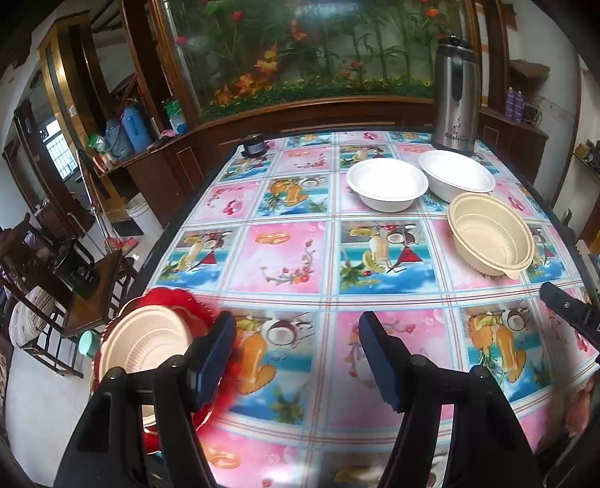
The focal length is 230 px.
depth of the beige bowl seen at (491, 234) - 264 mm
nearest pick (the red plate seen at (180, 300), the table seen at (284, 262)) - the red plate
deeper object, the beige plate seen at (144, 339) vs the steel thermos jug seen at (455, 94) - the steel thermos jug
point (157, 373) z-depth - 63 mm
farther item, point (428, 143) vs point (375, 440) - point (428, 143)
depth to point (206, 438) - 164 mm
